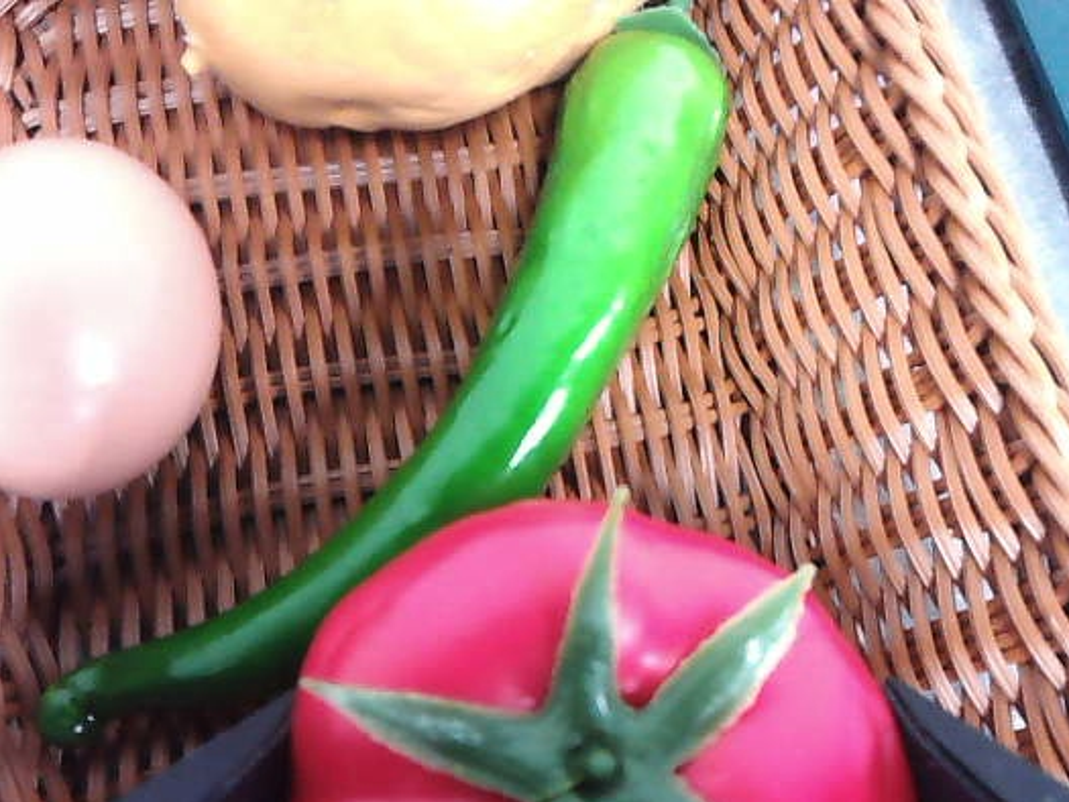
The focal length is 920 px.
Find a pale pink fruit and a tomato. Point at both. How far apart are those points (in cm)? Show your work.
Pale pink fruit: at (66, 314), depth ~ 13.7 cm
Tomato: at (593, 754), depth ~ 9.3 cm
Gap across the image ~ 9.4 cm
Depth gap = 13.7 - 9.3 = 4.4 cm
Distance = sqrt(gap across the image**2 + depth gap**2) = sqrt(9.4**2 + 4.4**2) = 10.4 cm
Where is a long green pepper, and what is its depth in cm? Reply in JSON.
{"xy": [567, 347], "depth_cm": 15.5}
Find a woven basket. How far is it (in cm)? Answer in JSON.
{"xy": [850, 408], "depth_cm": 16.7}
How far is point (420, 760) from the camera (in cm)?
9.4
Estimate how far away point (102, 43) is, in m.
0.20
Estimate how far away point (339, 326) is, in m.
0.18
